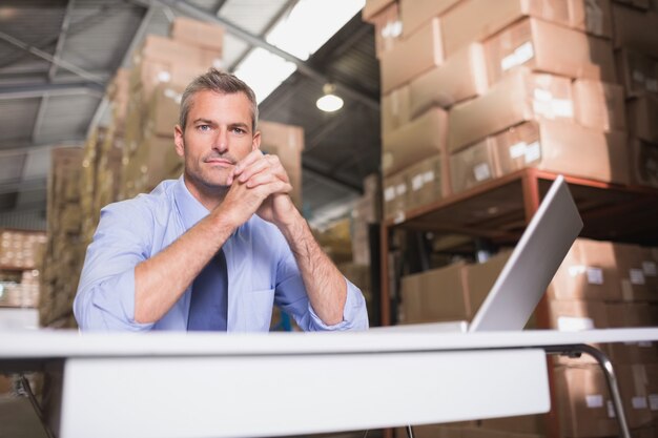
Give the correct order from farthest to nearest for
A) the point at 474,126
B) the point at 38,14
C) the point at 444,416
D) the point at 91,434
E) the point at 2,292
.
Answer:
the point at 38,14
the point at 474,126
the point at 2,292
the point at 444,416
the point at 91,434

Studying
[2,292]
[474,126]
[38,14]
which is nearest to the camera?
[2,292]

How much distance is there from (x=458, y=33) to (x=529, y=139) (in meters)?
0.67

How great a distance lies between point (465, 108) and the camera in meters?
2.53

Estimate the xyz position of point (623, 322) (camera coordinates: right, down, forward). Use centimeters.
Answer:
(114, 40, 228)

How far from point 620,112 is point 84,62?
726 centimetres

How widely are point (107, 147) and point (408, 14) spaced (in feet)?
9.72

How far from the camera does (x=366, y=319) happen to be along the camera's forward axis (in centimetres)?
136

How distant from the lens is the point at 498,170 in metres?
2.36

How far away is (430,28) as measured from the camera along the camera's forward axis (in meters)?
2.75

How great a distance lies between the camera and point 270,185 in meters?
1.16

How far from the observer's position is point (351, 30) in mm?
6645

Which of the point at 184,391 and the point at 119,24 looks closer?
the point at 184,391

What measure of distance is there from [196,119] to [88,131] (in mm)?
10144

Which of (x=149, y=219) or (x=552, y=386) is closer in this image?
(x=149, y=219)

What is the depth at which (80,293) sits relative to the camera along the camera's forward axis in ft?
3.49

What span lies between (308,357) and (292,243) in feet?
2.21

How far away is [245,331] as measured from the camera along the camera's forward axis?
1.32m

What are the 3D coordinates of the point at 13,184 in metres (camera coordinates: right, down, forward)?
(-6.68, -0.73, 12.41)

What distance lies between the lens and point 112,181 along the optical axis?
4488 millimetres

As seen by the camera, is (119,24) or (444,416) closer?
(444,416)

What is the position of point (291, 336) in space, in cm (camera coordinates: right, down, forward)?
(-4, 12, 58)

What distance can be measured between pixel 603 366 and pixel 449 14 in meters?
2.05
